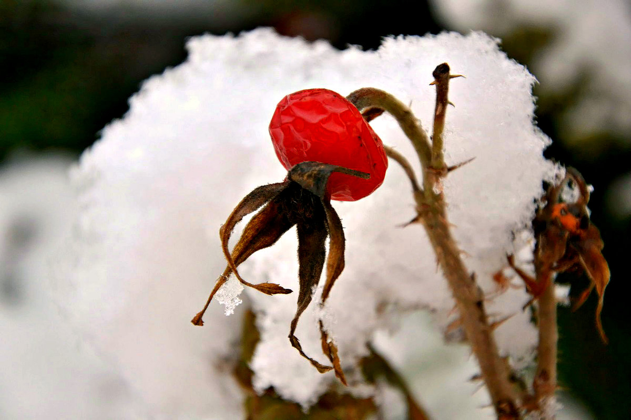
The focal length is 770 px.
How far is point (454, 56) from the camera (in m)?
0.155
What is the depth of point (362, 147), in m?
0.117
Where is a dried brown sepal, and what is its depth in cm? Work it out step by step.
Pixel: (314, 245)
Edge pixels: (316, 161), (319, 371)
Size in pixels = sqrt((319 - 316)^2 + (371 - 161)^2) = 210 px
Physical size: about 3.2 cm
Depth = focal length * physical size / size in pixels = 770 * 3.2 / 210 = 11.7 cm
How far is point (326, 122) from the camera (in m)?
0.116
